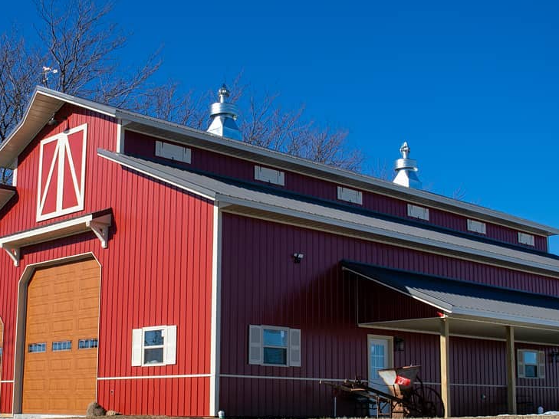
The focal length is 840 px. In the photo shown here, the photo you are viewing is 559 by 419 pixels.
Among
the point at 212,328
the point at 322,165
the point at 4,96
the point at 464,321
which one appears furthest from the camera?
the point at 4,96

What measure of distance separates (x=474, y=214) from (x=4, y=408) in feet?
58.2

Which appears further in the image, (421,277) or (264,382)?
(421,277)

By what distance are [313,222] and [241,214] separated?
232cm

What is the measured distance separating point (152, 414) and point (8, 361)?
694cm

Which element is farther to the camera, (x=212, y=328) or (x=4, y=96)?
(x=4, y=96)

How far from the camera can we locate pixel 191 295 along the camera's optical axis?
19.0m

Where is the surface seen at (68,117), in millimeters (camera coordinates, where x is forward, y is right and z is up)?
(23643, -5907, 2577)

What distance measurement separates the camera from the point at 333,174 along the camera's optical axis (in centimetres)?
2596

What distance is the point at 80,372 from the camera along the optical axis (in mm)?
21632

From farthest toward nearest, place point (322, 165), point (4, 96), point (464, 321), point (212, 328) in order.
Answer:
point (4, 96), point (322, 165), point (464, 321), point (212, 328)

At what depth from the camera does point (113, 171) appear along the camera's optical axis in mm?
21502

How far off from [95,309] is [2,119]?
57.2ft

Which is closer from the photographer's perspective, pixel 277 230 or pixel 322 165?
pixel 277 230

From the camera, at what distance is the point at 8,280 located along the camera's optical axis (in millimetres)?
24710

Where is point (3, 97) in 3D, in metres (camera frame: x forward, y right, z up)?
(36.31, -11.88, 4.82)

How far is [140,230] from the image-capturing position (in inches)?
806

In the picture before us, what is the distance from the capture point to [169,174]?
1964cm

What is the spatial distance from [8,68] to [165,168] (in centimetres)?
1828

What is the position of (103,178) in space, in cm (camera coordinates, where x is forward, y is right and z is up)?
(2181, -454, 81)

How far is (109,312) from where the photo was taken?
2094cm

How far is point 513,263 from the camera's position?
27.5m

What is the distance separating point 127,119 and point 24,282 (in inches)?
246
